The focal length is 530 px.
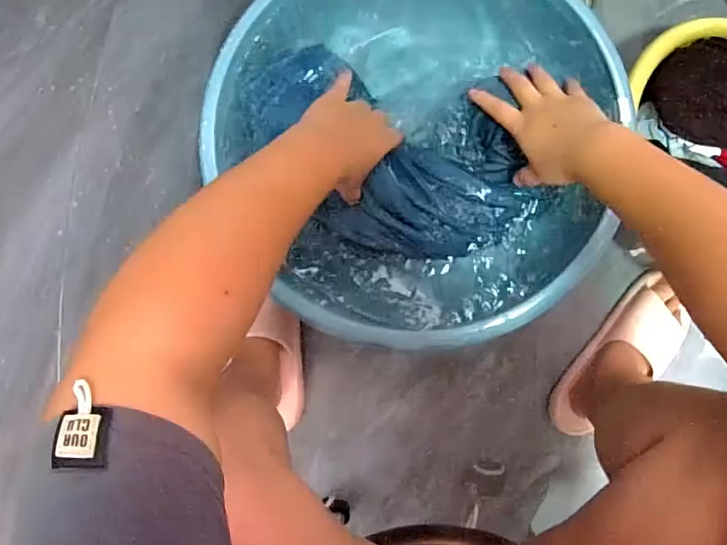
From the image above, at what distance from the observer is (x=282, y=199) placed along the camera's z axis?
328 millimetres

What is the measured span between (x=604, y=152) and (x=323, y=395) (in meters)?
0.504

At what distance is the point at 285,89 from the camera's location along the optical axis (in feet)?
1.811

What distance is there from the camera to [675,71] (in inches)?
20.62

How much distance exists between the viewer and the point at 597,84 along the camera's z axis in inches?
19.48

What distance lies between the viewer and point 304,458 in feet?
2.421

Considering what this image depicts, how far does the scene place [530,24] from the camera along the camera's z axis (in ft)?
1.716

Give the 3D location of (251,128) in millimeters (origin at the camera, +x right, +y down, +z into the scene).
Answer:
(-124, -157, 551)

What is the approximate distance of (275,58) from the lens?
1.801 feet

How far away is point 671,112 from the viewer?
54.0 cm

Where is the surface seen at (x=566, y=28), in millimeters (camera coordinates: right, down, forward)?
(215, -270, 500)

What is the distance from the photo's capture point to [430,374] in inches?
27.47

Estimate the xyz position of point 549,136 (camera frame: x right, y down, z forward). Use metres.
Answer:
(0.152, -0.114, 0.408)
